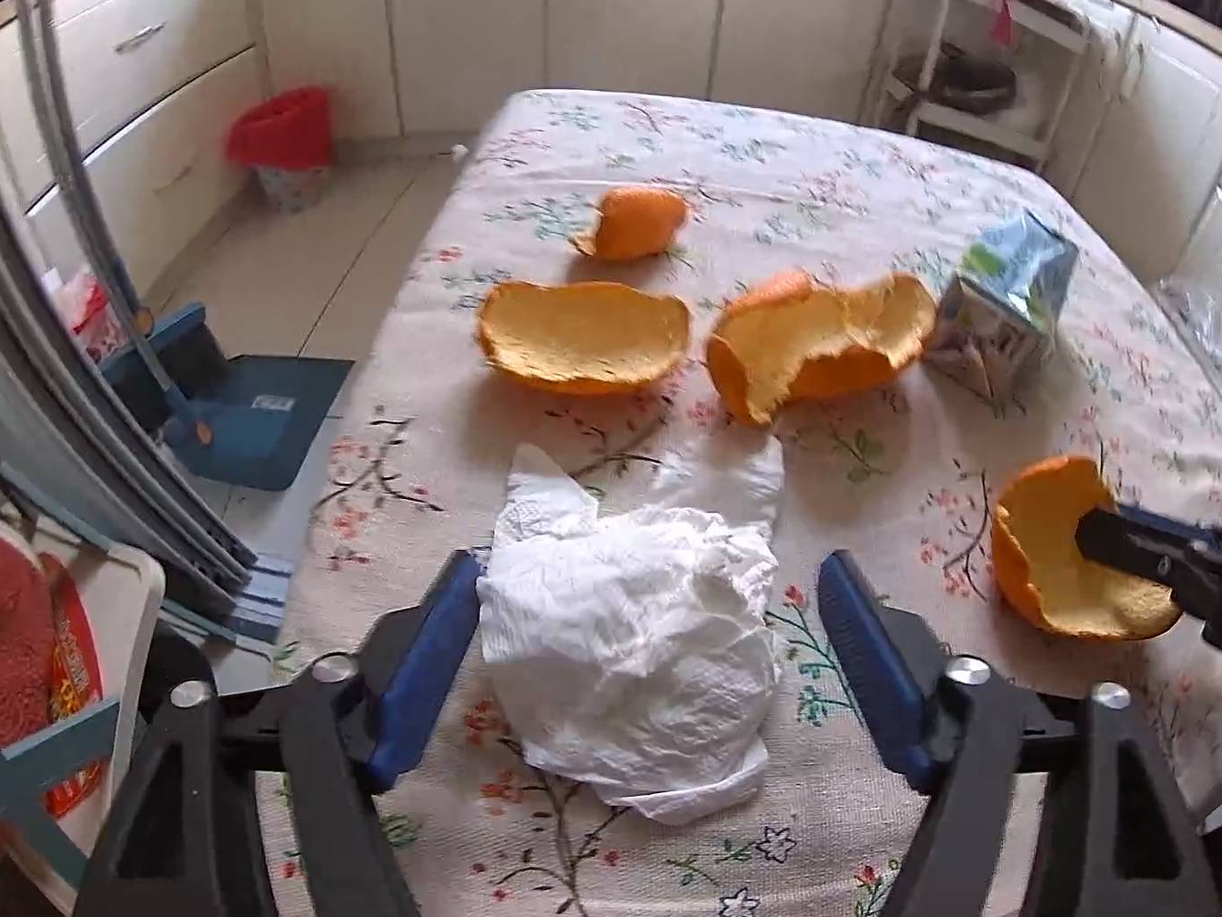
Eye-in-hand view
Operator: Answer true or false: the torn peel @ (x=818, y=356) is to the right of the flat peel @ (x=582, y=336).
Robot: true
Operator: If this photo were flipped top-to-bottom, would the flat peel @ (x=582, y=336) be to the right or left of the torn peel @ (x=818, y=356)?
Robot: left
